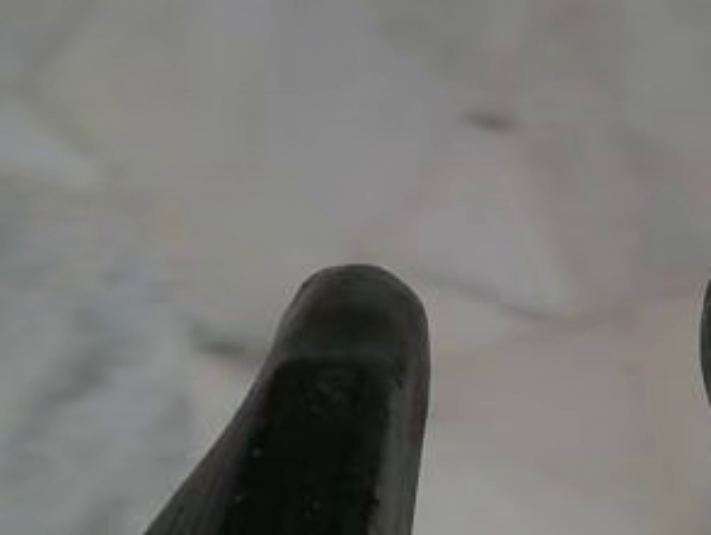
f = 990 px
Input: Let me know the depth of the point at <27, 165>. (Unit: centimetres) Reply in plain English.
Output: It's 86.9cm away.
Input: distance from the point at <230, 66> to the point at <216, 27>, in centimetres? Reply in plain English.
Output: They're about 3.7cm apart.
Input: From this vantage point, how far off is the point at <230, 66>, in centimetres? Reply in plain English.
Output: The point at <230, 66> sits about 82.9cm away.
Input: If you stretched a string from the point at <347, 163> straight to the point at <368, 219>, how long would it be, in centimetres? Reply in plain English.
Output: My estimate is 4.9cm.
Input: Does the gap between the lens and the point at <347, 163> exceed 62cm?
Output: Yes.
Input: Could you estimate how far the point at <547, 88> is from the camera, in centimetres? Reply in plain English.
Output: It's about 76.6cm away.
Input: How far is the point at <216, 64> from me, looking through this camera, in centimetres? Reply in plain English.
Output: 83.3cm from the camera.
